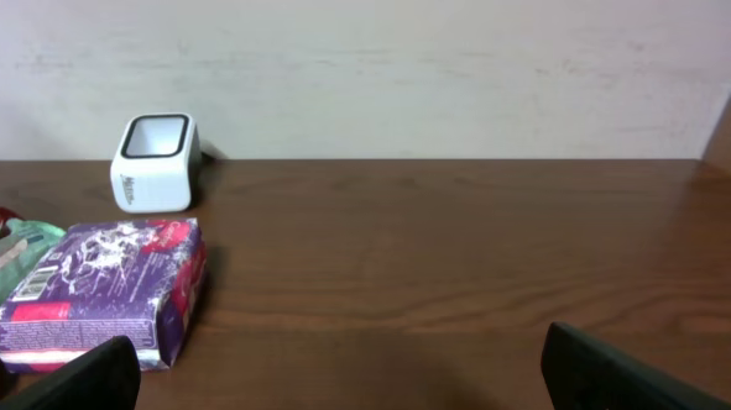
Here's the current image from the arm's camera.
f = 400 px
Q1. Where is the purple package left-right relative to the gripper fingers, and how far?
A1. Left by 15.7 cm.

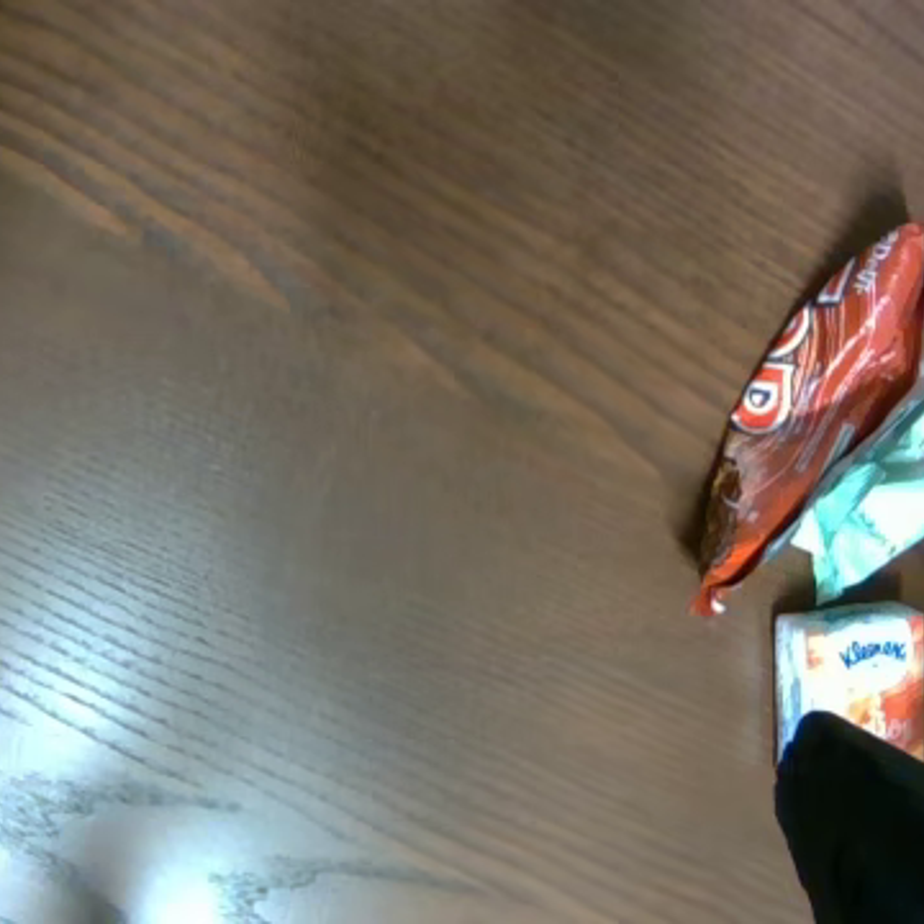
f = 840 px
Q2. Where is the orange-red snack wrapper at (848, 360) left-right relative to the gripper fingers, and how far?
A2. Right by 17.6 cm.

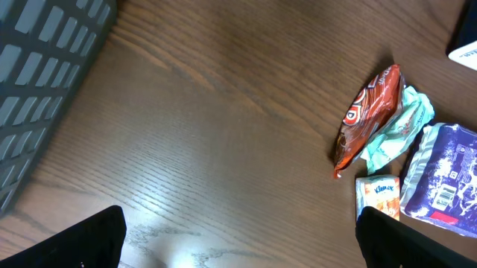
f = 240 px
Q3. Where is the white barcode label left-right relative to the gripper fingers, and how far?
A3. Right by 26.0 cm.

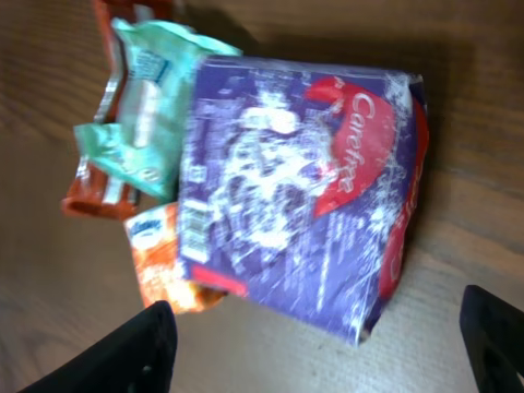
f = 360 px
Q4. Where is the orange-red snack wrapper at (152, 234) left-right relative to the gripper fingers, and how far?
A4. Left by 10.4 cm.

